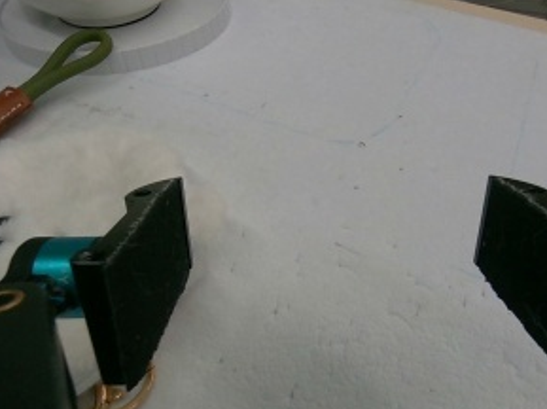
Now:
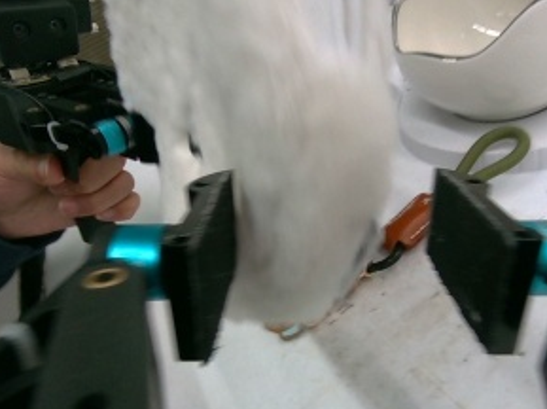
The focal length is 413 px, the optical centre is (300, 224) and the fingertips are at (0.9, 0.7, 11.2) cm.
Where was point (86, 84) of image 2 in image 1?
out of view
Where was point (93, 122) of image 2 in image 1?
out of view
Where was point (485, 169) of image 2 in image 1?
[65, 67]
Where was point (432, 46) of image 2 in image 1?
out of view
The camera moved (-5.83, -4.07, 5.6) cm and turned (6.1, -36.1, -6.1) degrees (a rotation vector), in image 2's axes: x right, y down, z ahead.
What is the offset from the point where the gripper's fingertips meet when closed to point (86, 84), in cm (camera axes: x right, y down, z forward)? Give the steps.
Match in image 1: out of view, so can't triangulate
Estimated depth ≈ 23.6 cm
Right of the camera ≈ -12.4 cm
Down from the camera ≈ -8.1 cm
From the fingertips = (right, down, depth) - fingertips = (-12.4, -8.1, 23.6) - (0.9, 0.7, 11.2) = (-13.3, -8.8, 12.4) cm
Between the fingers? no
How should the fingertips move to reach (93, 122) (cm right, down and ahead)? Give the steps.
Match in image 1: out of view, so can't triangulate
Estimated depth ≈ 20.1 cm
Right of the camera = (x - centre x) × depth / focal length = (93 - 300) × 20.1 / 413 = -10.1 cm
Down from the camera = (y - centre y) × depth / focal length = (122 - 224) × 20.1 / 413 = -5.0 cm
From the fingertips = (right, down, depth) - fingertips = (-10.1, -5.0, 20.1) - (0.9, 0.7, 11.2) = (-11.0, -5.7, 8.9) cm
Between the fingers? no
